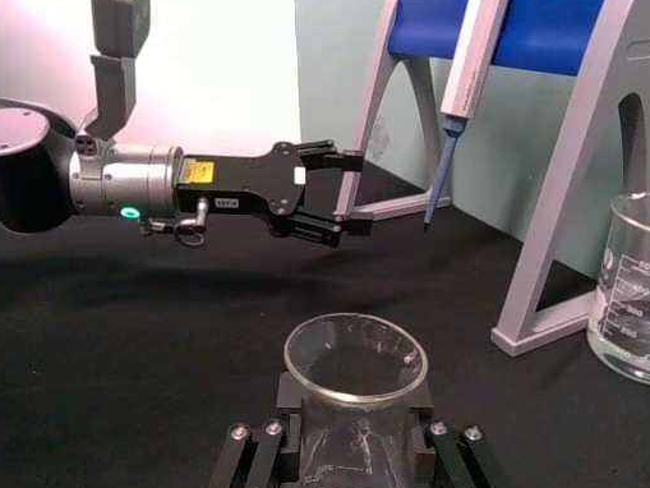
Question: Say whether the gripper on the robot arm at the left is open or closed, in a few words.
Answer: Open, holding nothing

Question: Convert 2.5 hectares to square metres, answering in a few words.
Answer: 25,000 square metres

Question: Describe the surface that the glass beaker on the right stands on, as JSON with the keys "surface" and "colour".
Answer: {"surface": "tabletop", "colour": "black"}

Question: hey which is further back, the flask at column 355, row 429 or the surface at column 17, row 118
Answer: surface at column 17, row 118

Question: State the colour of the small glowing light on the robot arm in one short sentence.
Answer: The glowing light is green.

